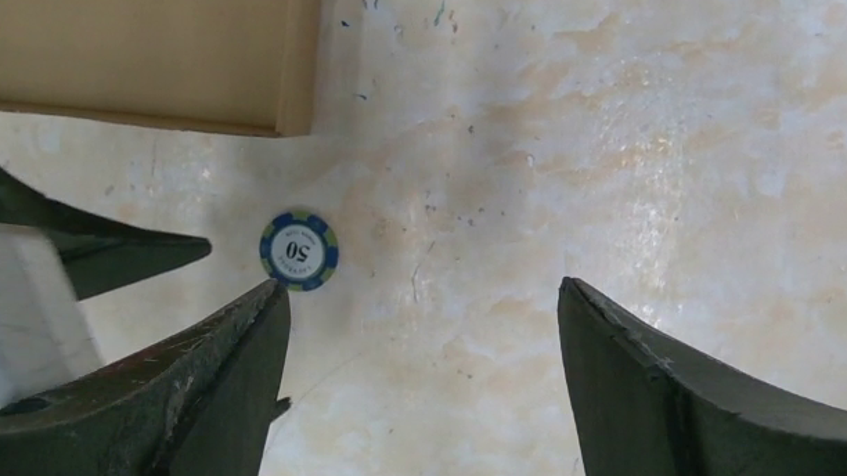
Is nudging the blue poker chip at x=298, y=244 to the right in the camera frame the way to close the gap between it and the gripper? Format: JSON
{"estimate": "yes"}
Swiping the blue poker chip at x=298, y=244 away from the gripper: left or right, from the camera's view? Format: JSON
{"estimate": "left"}
